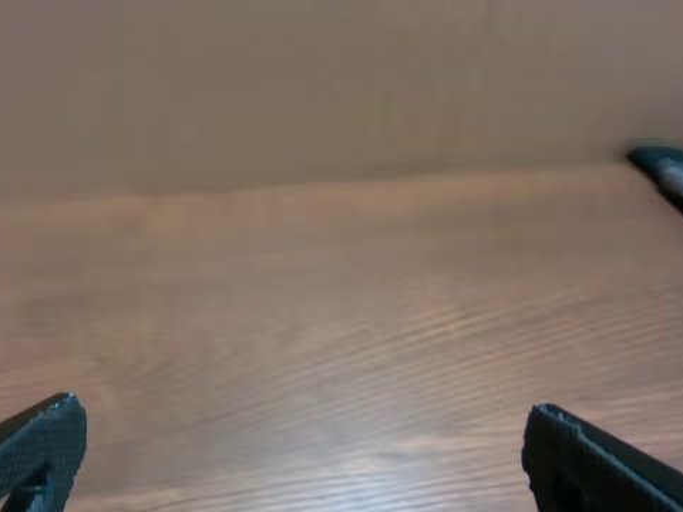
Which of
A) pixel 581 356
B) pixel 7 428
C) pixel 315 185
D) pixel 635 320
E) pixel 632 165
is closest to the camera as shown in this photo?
pixel 7 428

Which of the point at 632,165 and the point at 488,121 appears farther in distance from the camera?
the point at 632,165

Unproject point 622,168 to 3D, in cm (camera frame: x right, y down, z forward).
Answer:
(44.5, -13.9, 76.4)

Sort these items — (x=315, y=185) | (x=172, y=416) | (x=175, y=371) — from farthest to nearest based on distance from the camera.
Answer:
1. (x=315, y=185)
2. (x=175, y=371)
3. (x=172, y=416)

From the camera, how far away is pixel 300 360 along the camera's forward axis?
41.4cm

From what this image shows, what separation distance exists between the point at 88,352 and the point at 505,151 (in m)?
0.620

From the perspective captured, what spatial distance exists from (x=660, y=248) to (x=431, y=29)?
39.8cm

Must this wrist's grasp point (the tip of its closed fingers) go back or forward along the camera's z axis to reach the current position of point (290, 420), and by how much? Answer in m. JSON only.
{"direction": "forward", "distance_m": 0.275}

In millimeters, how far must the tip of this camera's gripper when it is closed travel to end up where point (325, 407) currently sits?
303

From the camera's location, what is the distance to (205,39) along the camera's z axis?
478 millimetres

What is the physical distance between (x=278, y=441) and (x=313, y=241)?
24.8 cm

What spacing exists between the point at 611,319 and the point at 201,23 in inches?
20.79

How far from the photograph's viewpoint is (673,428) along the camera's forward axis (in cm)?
41.1

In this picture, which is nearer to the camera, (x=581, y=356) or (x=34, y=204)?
(x=581, y=356)

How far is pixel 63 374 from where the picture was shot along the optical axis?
0.372 meters

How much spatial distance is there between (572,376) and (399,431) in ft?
0.595

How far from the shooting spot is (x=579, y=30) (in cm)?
61.2

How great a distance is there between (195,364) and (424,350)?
21.0 cm

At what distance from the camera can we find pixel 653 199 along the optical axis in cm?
70.1

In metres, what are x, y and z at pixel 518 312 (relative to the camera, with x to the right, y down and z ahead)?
(0.183, 0.059, 0.494)

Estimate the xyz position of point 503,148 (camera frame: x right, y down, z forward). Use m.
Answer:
(0.240, -0.161, 0.709)

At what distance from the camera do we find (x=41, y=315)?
0.413 m

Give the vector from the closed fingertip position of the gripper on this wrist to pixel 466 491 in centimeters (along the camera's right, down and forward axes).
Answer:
(10.0, 14.0, 25.2)

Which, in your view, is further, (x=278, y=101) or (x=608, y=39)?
(x=608, y=39)

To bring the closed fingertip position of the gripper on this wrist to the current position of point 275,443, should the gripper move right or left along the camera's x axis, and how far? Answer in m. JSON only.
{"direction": "left", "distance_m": 0.044}

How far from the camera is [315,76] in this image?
1.784 feet

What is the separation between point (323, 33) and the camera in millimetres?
513
